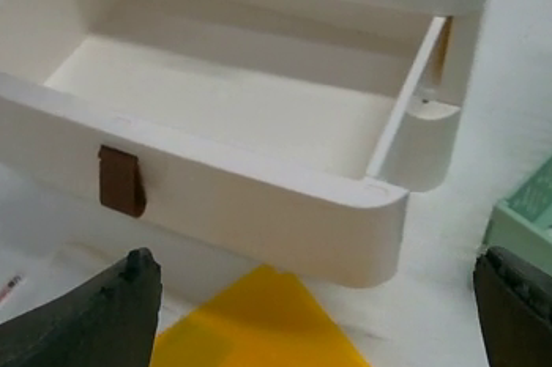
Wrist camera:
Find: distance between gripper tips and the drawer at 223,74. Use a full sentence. The gap from the gripper tips to the drawer at 223,74 is around 0.264m.
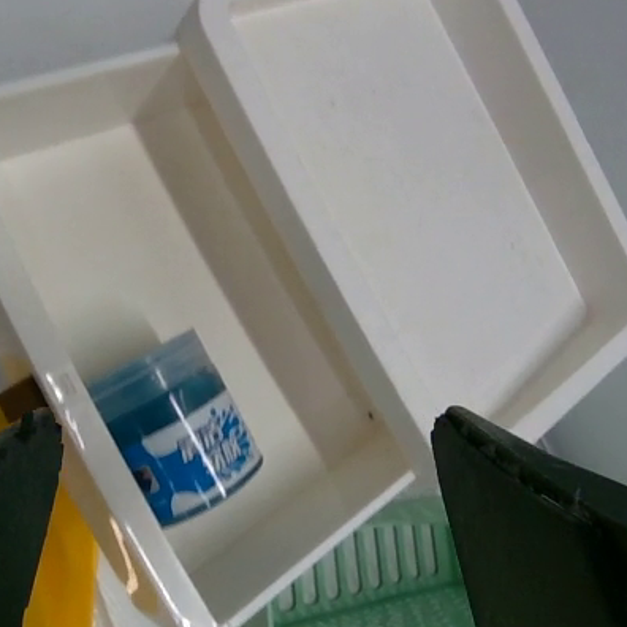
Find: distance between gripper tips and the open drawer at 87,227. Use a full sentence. The gap from the gripper tips to the open drawer at 87,227 is around 0.199m.
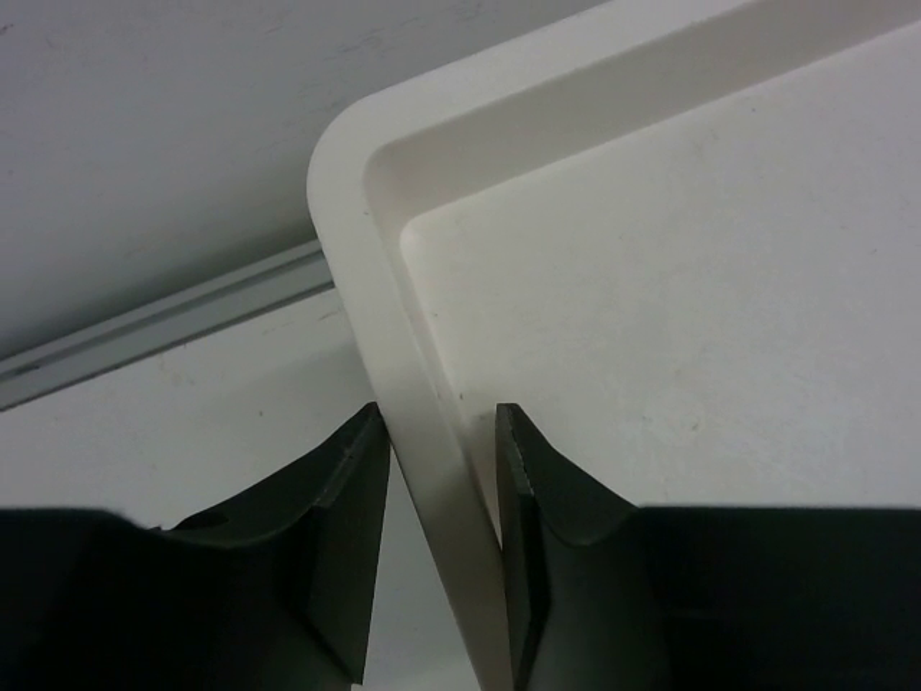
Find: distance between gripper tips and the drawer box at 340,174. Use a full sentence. The gap from the gripper tips to the drawer box at 340,174 is around 0.066m.
